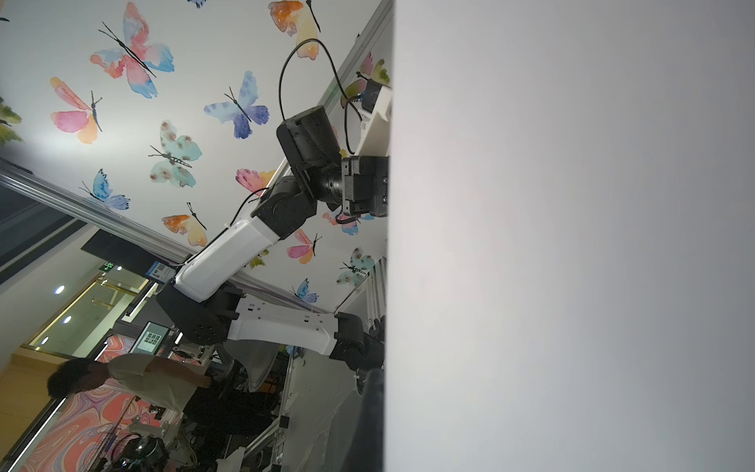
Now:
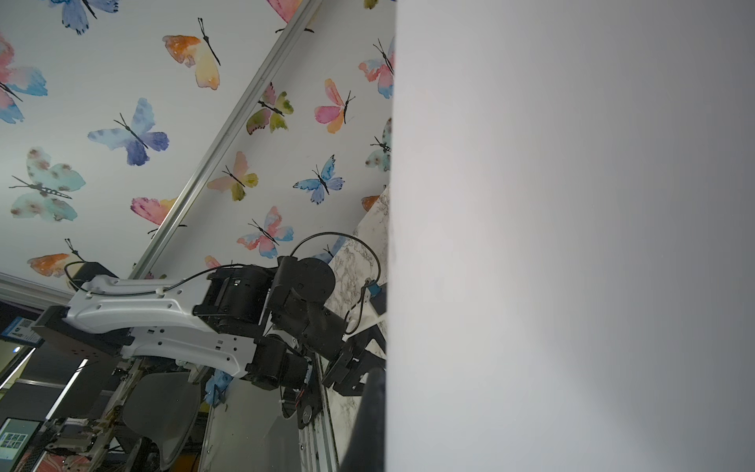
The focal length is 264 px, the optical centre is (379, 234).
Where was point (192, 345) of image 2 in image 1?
[284, 319]
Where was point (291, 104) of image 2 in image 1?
[387, 74]
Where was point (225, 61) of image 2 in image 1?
[324, 27]
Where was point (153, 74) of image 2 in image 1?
[258, 45]
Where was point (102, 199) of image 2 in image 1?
[214, 169]
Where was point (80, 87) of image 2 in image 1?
[199, 62]
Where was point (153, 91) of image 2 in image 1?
[257, 63]
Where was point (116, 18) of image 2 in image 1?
out of view
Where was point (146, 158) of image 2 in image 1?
[250, 132]
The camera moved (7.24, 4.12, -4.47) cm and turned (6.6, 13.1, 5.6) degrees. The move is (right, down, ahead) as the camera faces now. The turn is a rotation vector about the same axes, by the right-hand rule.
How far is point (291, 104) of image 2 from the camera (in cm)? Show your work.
Same point in image 1: (387, 74)
Lens distortion: small, but non-square pixels can throw off triangulation
Depth by eye ≈ 65.9 cm
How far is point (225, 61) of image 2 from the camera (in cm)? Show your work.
Same point in image 1: (324, 27)
Lens distortion: small, but non-square pixels can throw off triangulation
Depth by eye ≈ 58.9 cm
